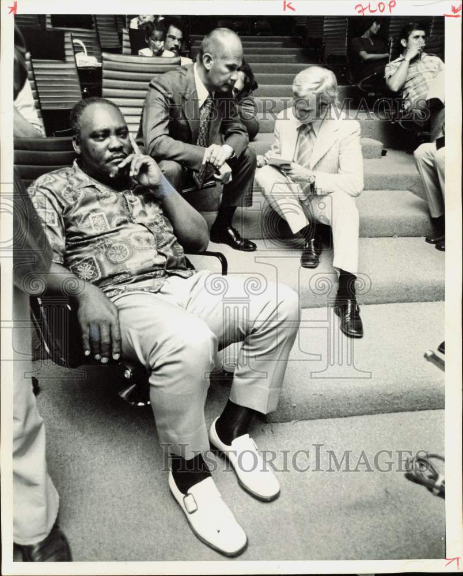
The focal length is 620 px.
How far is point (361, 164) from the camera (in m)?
2.08
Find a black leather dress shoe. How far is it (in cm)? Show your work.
Location: (45, 549)
Opposite edges: (13, 554), (68, 545)
Apparent size = √((68 − 13)² + (554 − 545)²) = 56 px
Actual size ≈ 15.2 cm
Distance = focal length × actual size / apparent size = 620 × 15.2 / 56 = 168.3 cm
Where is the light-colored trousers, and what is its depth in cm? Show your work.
Location: (28, 442)
Opposite edges: (16, 288), (35, 542)
Apparent size = √((35 − 16)² + (542 − 288)²) = 255 px
Actual size ≈ 68.3 cm
Distance = focal length × actual size / apparent size = 620 × 68.3 / 255 = 166.1 cm
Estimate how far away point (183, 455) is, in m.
1.69
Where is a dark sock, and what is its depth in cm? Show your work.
Location: (233, 422)
Opposite edges: (220, 439), (245, 406)
Apparent size = √((245 − 220)² + (439 − 406)²) = 41 px
Actual size ≈ 12.3 cm
Distance = focal length × actual size / apparent size = 620 × 12.3 / 41 = 186.0 cm
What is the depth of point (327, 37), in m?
1.82
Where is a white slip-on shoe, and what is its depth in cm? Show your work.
Location: (210, 516)
Opposite edges: (170, 471), (240, 553)
Apparent size = √((240 − 170)² + (553 − 471)²) = 108 px
Actual size ≈ 29.4 cm
Distance = focal length × actual size / apparent size = 620 × 29.4 / 108 = 168.8 cm
